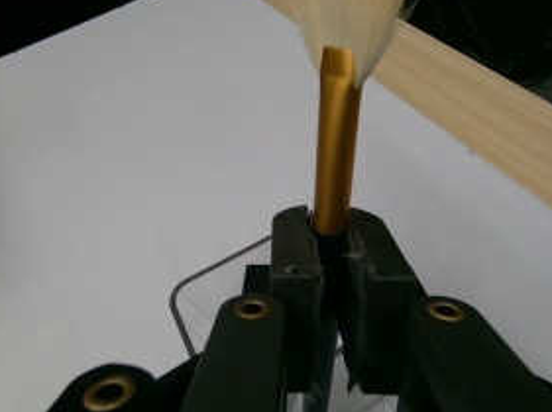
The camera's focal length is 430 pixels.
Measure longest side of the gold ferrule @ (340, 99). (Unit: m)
It comes to about 0.038 metres.

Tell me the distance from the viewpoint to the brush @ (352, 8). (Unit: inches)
It's 3.0 inches away.

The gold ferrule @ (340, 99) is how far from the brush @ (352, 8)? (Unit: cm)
About 1.6 centimetres, straight-line.

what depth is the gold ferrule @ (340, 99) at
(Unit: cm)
About 8.2 centimetres.

